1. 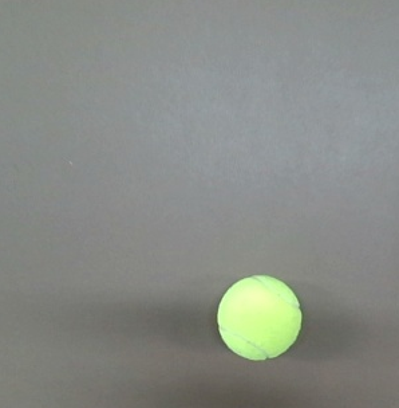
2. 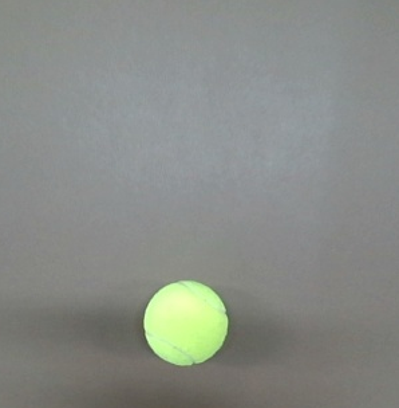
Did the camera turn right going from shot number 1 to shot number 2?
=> yes
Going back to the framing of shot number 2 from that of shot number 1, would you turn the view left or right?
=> right
